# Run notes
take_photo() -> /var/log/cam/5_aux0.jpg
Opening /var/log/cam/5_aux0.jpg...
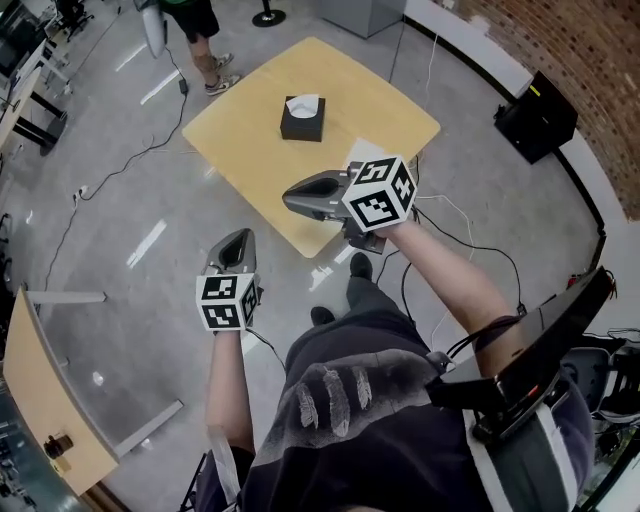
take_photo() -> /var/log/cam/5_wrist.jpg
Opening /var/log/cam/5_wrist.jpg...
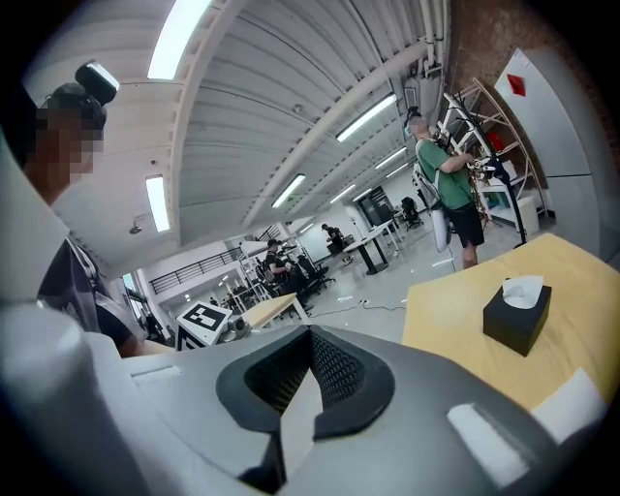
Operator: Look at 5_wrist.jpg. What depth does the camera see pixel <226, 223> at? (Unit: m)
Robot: 3.51 m
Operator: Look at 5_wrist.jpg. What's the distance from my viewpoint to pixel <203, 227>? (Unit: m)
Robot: 3.00 m
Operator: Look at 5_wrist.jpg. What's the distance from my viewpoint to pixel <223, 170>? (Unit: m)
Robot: 1.91 m
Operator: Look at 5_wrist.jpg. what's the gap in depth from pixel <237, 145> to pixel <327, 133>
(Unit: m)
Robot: 0.56 m
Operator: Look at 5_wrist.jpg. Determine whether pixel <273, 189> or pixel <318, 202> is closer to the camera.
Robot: pixel <273, 189>
